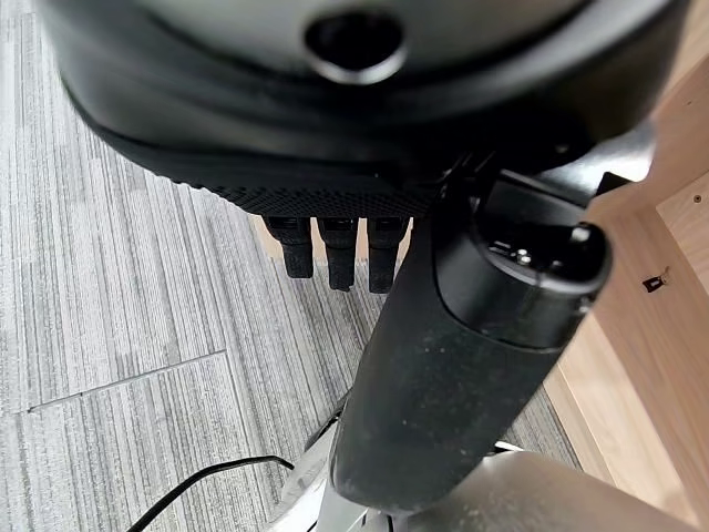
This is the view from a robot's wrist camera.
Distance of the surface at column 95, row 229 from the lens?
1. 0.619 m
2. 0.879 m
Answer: 1
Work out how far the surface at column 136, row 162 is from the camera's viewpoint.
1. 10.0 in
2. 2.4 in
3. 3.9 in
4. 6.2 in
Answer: 2
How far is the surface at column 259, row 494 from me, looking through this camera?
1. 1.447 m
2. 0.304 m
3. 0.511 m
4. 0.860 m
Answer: 3
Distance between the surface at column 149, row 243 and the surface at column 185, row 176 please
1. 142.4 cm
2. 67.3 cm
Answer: 2
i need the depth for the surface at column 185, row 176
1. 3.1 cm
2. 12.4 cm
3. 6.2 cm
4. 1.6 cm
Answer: 3
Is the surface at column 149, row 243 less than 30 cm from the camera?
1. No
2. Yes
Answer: 1
